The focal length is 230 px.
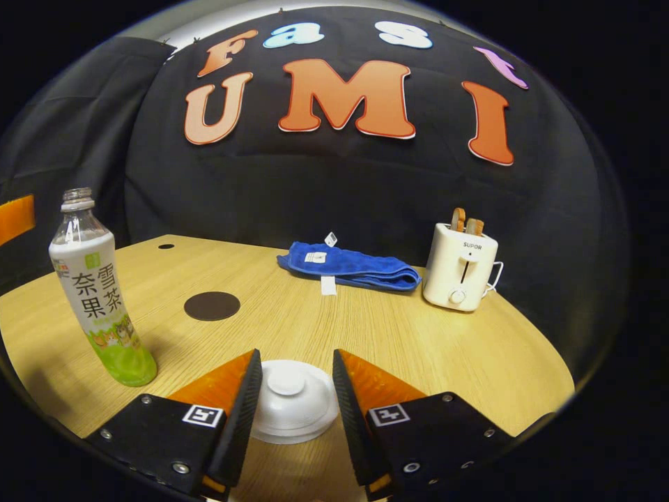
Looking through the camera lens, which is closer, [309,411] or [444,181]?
[309,411]

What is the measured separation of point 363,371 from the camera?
4.29 inches

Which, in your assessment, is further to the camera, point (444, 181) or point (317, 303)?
point (444, 181)

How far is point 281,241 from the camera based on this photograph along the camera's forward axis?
0.653 m

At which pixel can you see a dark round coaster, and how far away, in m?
[212, 305], 0.308 m

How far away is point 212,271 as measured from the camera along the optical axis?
44.4cm

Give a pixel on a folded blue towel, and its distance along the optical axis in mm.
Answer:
(348, 268), 497 mm

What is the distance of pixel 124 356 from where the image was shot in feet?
0.330

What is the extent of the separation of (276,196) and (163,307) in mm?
453

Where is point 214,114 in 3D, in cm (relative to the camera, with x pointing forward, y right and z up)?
(51.7, -35.8, 51.4)

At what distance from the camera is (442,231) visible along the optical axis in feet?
1.281

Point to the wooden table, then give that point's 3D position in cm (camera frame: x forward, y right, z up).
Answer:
(404, 335), at (30.1, 11.0, -13.9)

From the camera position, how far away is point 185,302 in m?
0.297

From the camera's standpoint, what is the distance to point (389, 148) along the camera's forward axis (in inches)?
19.71

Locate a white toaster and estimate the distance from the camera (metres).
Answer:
[460, 268], 0.355 metres

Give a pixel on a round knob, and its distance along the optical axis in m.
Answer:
(286, 378), 0.122 m

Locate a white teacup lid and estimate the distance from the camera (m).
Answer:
(293, 411), 0.100 m

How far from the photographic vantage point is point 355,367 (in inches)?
4.50

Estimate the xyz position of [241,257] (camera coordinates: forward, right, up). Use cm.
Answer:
(55.6, -24.7, -2.0)

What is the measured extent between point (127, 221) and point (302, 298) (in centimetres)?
92.7

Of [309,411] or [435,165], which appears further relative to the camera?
[435,165]

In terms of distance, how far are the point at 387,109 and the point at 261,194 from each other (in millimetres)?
456

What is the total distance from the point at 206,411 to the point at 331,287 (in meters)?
0.398
